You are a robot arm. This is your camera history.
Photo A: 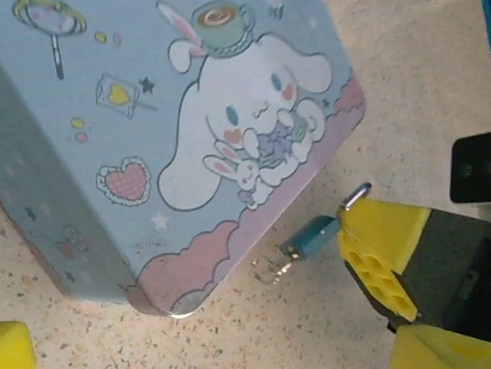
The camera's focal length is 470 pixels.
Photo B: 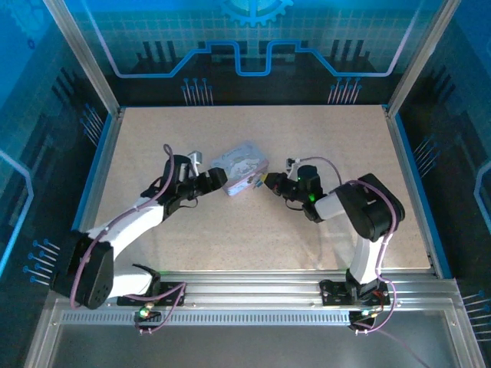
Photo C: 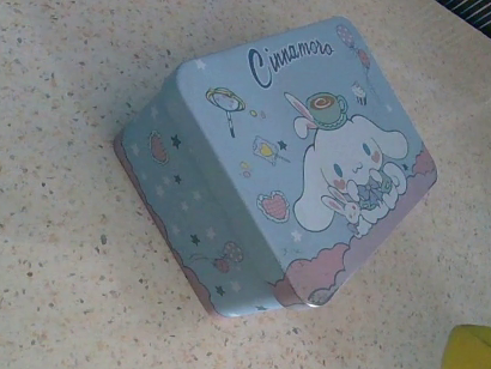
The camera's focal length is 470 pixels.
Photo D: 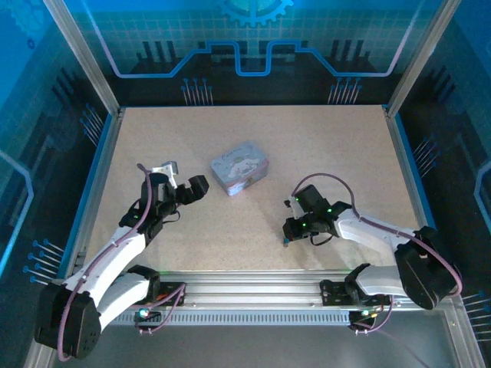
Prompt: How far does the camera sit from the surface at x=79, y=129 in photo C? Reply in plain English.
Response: The depth of the surface at x=79, y=129 in photo C is 0.252 m.

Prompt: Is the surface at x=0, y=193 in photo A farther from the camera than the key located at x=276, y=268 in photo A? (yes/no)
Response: no

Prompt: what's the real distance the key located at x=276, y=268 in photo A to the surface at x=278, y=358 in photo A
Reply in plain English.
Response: Straight-line distance, the key located at x=276, y=268 in photo A to the surface at x=278, y=358 in photo A: 0.054 m.

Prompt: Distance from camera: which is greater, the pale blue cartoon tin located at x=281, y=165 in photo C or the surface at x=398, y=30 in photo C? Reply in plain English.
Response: Comparing the pale blue cartoon tin located at x=281, y=165 in photo C with the surface at x=398, y=30 in photo C, the object at greater depth is the surface at x=398, y=30 in photo C.

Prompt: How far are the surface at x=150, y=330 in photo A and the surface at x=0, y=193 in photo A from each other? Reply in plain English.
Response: A straight line from the surface at x=150, y=330 in photo A to the surface at x=0, y=193 in photo A would be 0.099 m long.

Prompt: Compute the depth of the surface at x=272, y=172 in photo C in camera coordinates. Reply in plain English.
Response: The camera sees the surface at x=272, y=172 in photo C at a depth of 0.224 m.

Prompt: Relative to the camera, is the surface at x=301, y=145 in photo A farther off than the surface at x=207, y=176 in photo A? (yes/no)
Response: yes

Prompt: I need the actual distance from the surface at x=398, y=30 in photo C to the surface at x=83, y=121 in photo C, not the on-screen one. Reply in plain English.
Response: The actual distance between the surface at x=398, y=30 in photo C and the surface at x=83, y=121 in photo C is close to 0.427 m.

